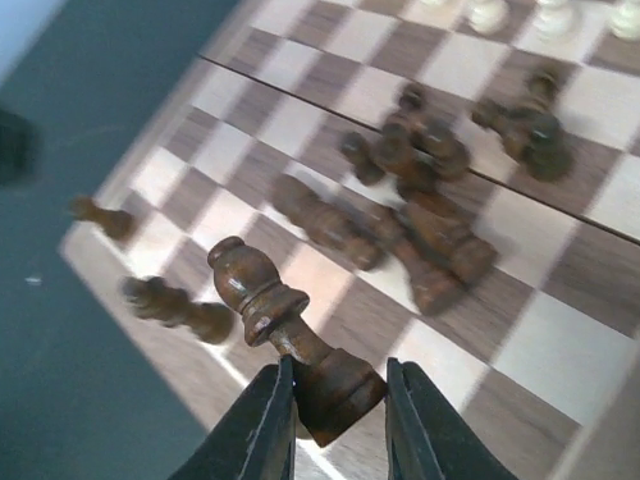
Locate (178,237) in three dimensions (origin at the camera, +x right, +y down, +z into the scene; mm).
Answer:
(-71, -1, 254)

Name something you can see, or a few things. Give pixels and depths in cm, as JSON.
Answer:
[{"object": "dark bishop", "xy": [275, 324], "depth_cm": 9.4}, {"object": "heap mid-board", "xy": [415, 196], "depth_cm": 18.7}]

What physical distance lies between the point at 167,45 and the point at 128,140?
3.28 inches

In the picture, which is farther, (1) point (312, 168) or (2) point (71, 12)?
(2) point (71, 12)

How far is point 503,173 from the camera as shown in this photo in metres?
0.187

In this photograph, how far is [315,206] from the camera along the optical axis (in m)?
0.203

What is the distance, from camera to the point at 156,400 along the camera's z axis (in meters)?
0.252

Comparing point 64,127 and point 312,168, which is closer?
point 312,168

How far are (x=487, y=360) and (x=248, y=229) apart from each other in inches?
4.73

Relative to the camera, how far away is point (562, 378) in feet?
0.506

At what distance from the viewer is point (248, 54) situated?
0.931 ft

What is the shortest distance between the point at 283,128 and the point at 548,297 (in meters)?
0.146

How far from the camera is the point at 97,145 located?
0.364 meters

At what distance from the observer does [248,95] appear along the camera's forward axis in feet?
0.885

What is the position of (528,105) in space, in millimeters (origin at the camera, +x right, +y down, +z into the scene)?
(76, -49, 180)

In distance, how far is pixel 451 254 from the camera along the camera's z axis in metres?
0.170

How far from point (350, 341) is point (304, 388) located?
10.3cm

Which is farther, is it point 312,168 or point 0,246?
point 0,246
